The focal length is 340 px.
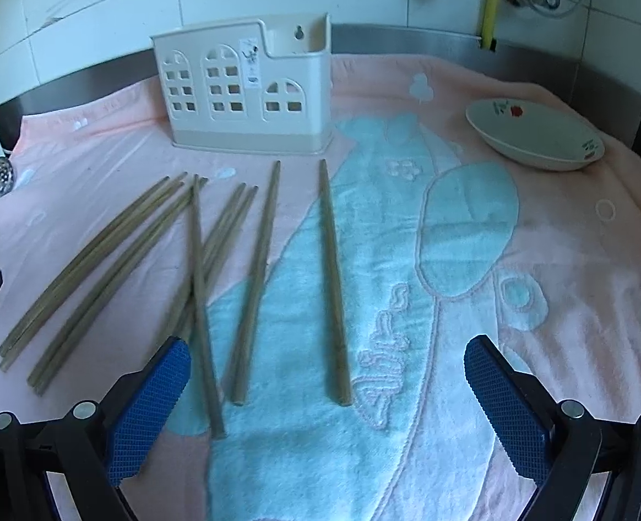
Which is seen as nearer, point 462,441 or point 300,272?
point 462,441

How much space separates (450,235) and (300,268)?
4.49 inches

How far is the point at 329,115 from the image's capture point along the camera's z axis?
33.8cm

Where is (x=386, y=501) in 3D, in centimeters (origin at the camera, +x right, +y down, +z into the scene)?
(2.9, 10.9, 12.2)

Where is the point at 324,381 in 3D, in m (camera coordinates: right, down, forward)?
(0.002, 0.063, 0.168)

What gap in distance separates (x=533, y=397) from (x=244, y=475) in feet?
0.42

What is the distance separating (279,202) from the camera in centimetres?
27.9

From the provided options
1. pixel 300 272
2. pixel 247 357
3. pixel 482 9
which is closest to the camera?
pixel 247 357

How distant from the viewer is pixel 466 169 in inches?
12.29

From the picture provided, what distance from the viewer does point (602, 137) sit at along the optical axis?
297 mm

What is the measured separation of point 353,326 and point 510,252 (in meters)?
0.13

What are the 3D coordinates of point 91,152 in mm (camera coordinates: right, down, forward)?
(-329, -149, 386)

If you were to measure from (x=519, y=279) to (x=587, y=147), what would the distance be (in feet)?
0.87

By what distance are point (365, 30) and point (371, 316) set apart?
391mm

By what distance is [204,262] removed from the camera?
22.8 centimetres

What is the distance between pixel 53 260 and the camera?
9.26 inches

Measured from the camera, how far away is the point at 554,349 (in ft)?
0.54

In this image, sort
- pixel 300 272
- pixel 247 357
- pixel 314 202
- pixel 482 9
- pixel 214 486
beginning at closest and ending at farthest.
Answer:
pixel 214 486 → pixel 247 357 → pixel 300 272 → pixel 314 202 → pixel 482 9

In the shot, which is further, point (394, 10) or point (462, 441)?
point (394, 10)

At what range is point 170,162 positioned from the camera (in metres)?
0.34

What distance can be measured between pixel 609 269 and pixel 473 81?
0.32 m

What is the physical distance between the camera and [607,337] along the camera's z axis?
15.8 centimetres

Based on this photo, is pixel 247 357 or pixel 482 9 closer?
pixel 247 357
